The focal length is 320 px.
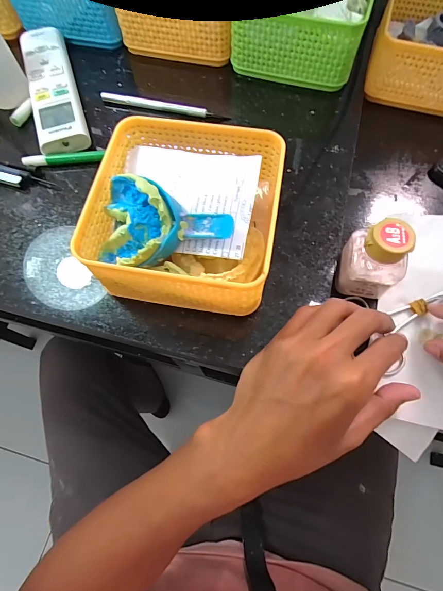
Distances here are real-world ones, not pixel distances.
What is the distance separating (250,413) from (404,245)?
15.5 centimetres

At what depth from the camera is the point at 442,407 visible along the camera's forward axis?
0.241 meters

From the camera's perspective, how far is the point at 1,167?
0.308 metres

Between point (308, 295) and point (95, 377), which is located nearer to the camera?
point (308, 295)

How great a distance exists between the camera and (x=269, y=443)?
200 mm

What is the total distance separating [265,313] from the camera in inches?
10.12

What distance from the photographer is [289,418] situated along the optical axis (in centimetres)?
19.8

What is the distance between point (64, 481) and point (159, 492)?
29.8cm

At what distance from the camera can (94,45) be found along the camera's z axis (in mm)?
380

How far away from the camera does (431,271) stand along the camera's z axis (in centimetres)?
28.1

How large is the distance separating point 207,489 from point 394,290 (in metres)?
0.218

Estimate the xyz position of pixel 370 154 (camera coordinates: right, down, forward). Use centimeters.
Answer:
(15.4, -14.5, 33.1)

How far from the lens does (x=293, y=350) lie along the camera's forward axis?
0.668 feet

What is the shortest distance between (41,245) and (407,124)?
397mm

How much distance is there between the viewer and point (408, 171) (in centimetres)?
32.6

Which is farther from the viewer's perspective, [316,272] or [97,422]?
[97,422]

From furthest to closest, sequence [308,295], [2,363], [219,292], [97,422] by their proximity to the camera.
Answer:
[2,363], [97,422], [308,295], [219,292]

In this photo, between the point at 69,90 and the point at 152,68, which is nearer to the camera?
the point at 69,90

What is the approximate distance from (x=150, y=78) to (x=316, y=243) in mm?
273

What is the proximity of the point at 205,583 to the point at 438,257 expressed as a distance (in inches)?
15.33

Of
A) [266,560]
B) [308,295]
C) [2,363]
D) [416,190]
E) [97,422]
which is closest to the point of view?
[308,295]

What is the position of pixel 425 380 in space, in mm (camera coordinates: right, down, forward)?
(159, 66, 250)

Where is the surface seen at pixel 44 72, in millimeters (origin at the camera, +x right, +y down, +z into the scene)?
(-185, -231, 334)
